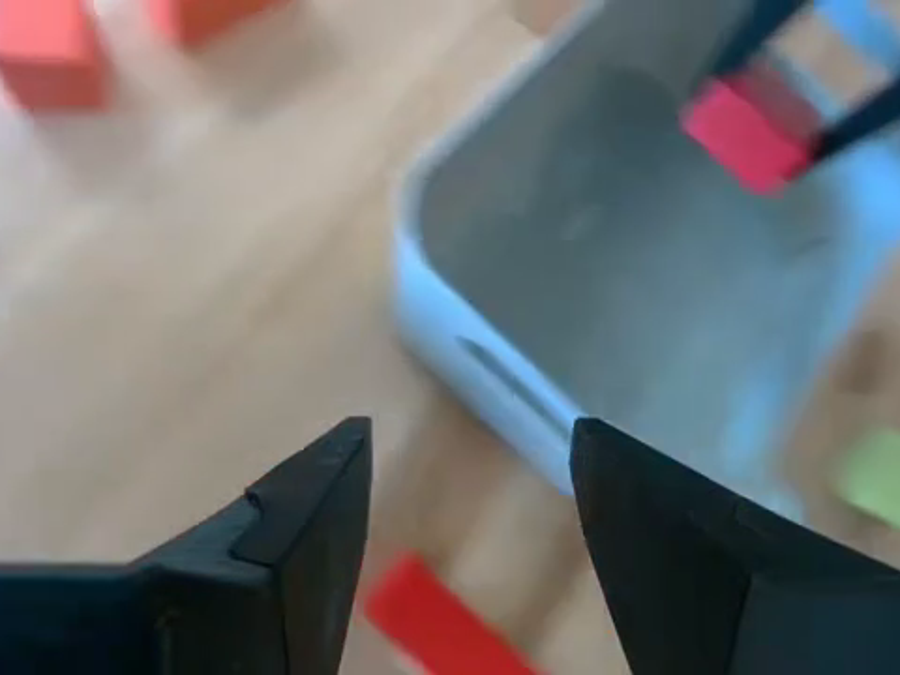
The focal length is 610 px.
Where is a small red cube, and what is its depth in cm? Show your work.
Location: (750, 119)
Edges: (712, 83), (803, 169)
Apparent size = √((803 - 712)² + (169 - 83)²) = 125 px
Real size ≈ 3.5 cm
Distance from the camera = focal length × real size / apparent size = 610 × 3.5 / 125 = 17.1 cm
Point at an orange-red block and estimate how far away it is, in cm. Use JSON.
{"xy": [38, 34], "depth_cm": 20.2}
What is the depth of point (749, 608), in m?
0.06
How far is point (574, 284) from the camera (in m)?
0.26
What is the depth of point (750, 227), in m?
0.28
